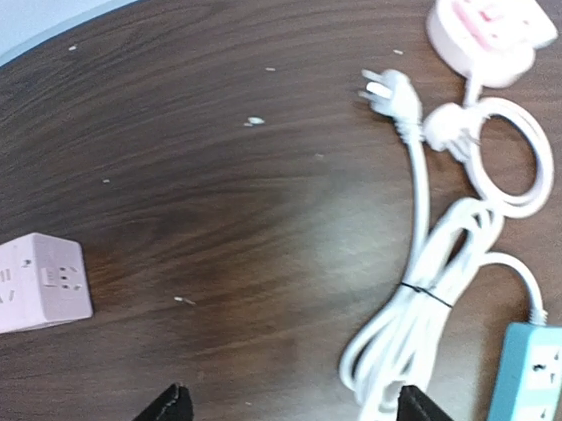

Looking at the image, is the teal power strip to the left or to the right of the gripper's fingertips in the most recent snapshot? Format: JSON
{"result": "right"}
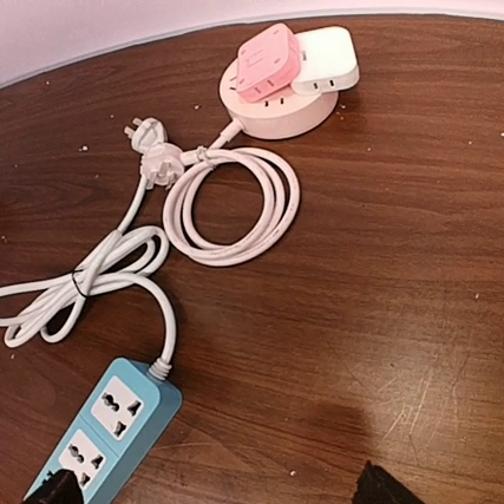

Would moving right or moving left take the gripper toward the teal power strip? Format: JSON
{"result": "left"}
